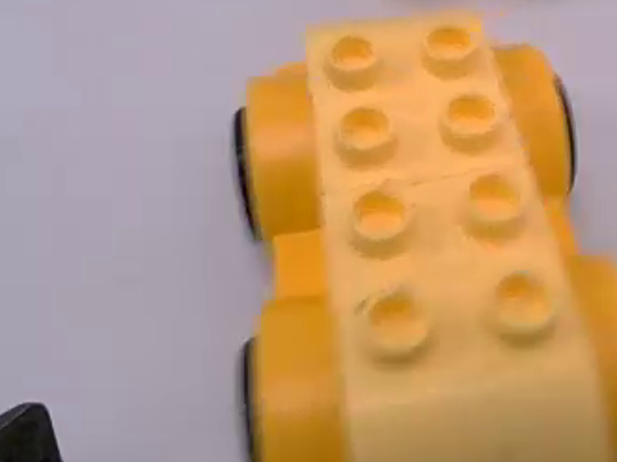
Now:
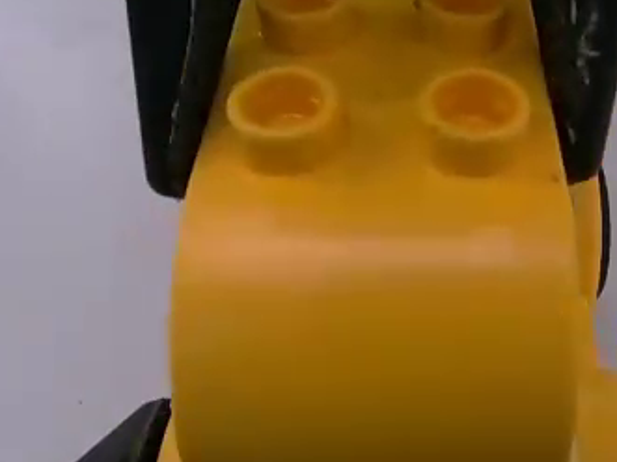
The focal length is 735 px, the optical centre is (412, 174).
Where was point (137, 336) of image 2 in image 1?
[158, 243]
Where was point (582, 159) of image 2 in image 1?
moved
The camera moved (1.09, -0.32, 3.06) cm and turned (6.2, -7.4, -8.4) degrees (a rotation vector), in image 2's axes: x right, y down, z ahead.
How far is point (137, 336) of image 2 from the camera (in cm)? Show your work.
In image 1: (158, 243)
Lens distortion: small
Corrected for the turn = (158, 243) rotated by (-6.2, 7.4, 8.4) degrees = (245, 290)
Parallax in x = 245 - 137 = 108 px
Pixels from centre = 245 - 412 = -167 px
Depth = (focal length * move right - pixels from centre * move ahead) / parallax = (735 * 1.09 - (-167) * 3.06) / 108 = (801.15 - (-511.02)) / 108 = 1312.17 / 108 = 12.1 cm
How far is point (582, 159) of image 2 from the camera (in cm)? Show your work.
In image 1: it moved, so can't triangulate
Depth by eye: about 7.4 cm
